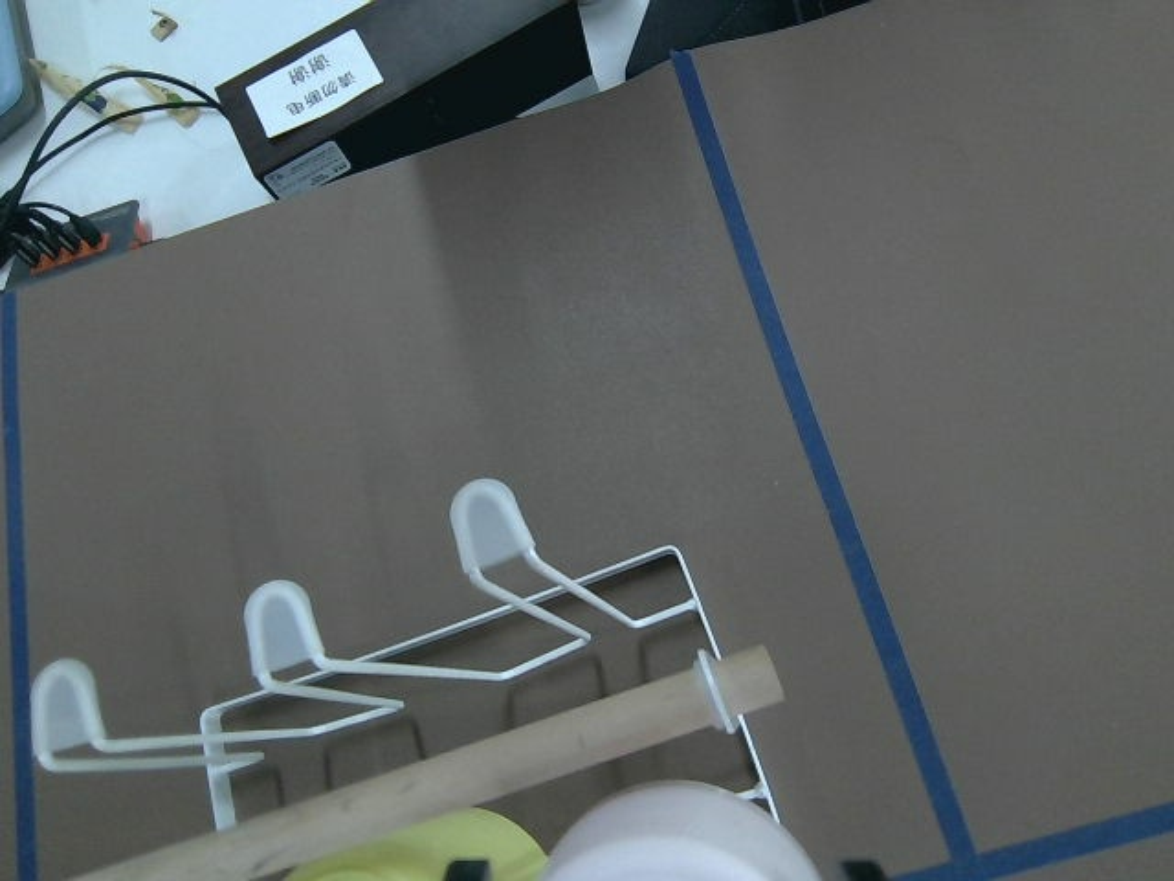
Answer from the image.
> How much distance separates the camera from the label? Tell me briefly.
About 53 centimeters.
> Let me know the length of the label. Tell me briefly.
Roughly 8 centimeters.
